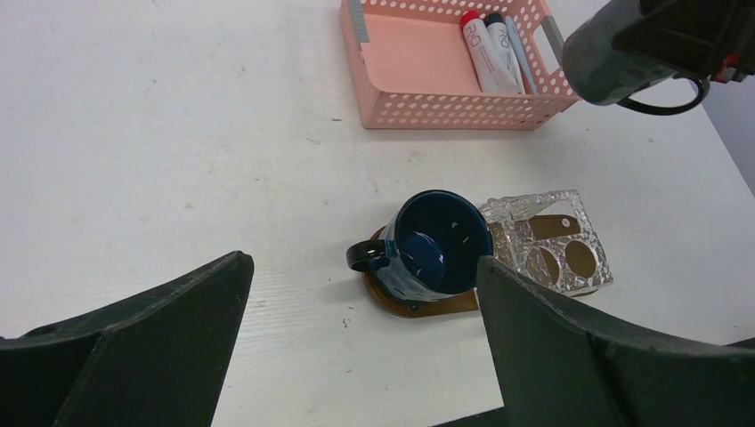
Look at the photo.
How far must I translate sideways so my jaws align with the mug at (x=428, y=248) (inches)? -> Measured sideways from the fingers, the position of the mug at (x=428, y=248) is 2.3 inches right.
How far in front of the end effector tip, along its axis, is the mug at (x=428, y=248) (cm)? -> Along the gripper's pointing direction, the mug at (x=428, y=248) lies ahead of the fingertips by 14.2 centimetres.
